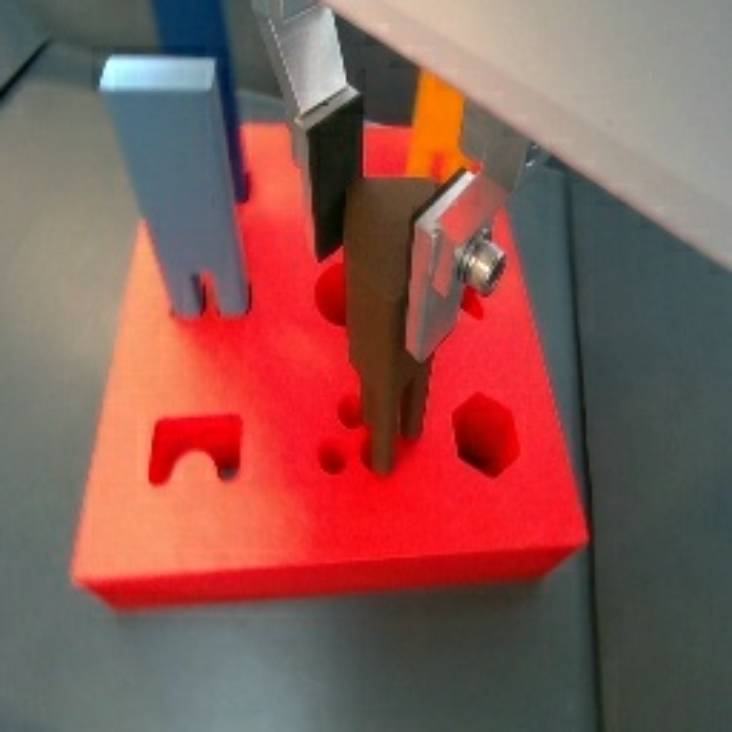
The estimated depth of the point at column 127, row 95 from the camera is 16.1 centimetres.
Comparing the point at column 378, row 315 and the point at column 327, row 676, the smaller distance from the camera belongs to the point at column 378, row 315.
The actual distance between the point at column 378, row 315 and the point at column 593, row 315 is close to 23.0 centimetres.
The point at column 593, row 315 is at a depth of 31.1 centimetres.
The actual distance between the point at column 541, row 387 and the point at column 707, row 653 is close to 11.3 centimetres.
From the lens, the point at column 707, row 653 is about 19.8 centimetres away.
From the lens, the point at column 253, row 295 is about 25.1 centimetres away.
